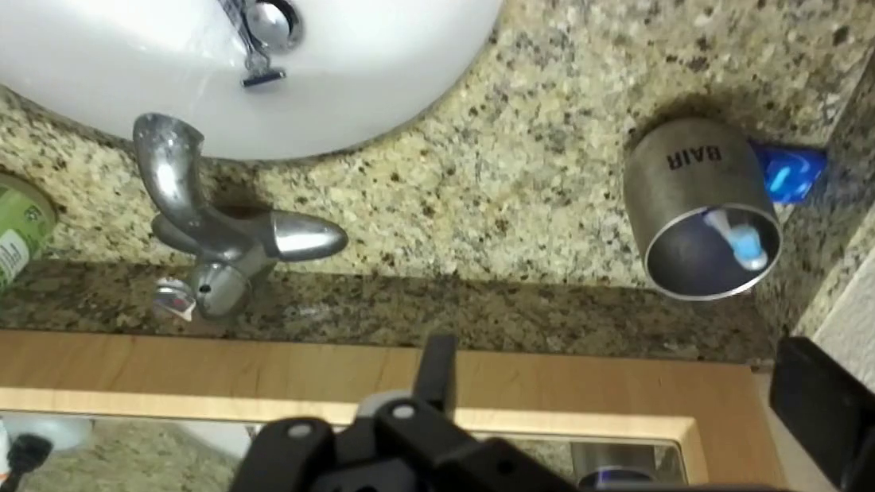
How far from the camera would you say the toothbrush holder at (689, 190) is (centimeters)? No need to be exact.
33 centimeters
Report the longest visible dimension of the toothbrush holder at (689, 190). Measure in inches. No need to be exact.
5 inches
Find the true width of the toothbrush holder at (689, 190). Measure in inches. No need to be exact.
3 inches
